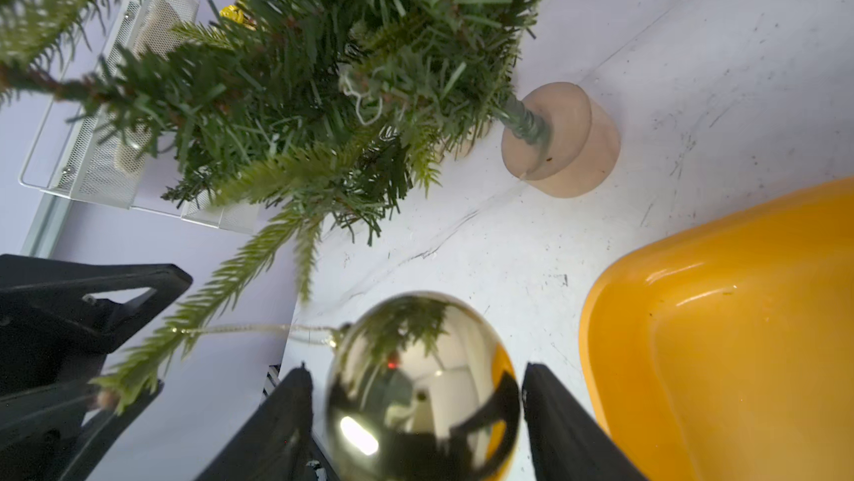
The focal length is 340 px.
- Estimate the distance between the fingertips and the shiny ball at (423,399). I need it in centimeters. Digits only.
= 2.2
